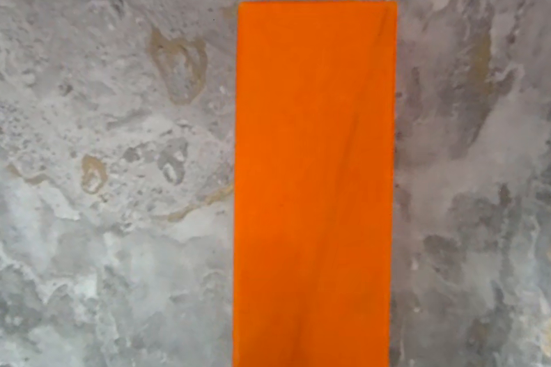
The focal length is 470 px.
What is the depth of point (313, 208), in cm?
8.2
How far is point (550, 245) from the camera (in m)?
0.096
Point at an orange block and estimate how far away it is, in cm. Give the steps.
Pixel: (336, 354)
Endpoints: (234, 256), (390, 260)
Size in the image = √((390 − 234)² + (260 − 256)²) = 156 px
Real size ≈ 2.7 cm
Depth = focal length × real size / size in the image = 470 × 2.7 / 156 = 8.1 cm
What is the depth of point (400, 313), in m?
0.104
